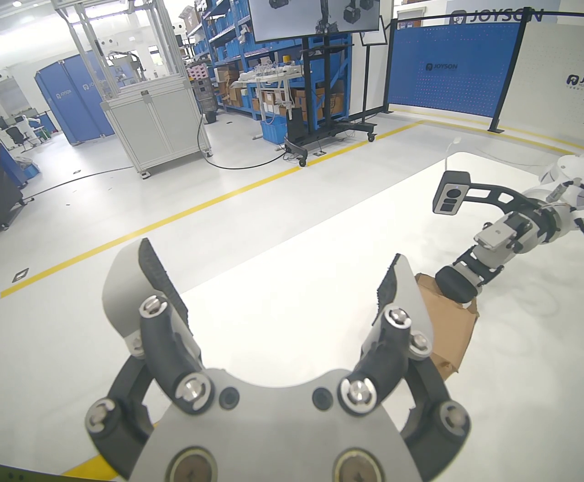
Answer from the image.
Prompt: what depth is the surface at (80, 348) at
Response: 102.6 cm

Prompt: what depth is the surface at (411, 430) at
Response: 6.4 cm

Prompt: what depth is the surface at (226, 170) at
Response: 246.3 cm

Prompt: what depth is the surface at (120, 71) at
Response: 222.6 cm

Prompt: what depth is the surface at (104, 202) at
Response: 226.5 cm

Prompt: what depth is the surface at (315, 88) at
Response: 251.8 cm

